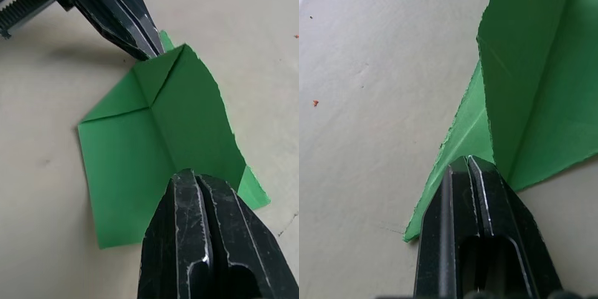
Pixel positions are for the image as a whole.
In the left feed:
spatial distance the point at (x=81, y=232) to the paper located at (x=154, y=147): 5 cm
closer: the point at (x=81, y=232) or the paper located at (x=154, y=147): the point at (x=81, y=232)
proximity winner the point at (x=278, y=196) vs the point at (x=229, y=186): the point at (x=229, y=186)
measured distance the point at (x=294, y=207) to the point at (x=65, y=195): 11 cm
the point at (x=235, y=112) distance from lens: 16 cm
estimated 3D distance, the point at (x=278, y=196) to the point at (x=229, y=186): 6 cm
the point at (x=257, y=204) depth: 12 cm
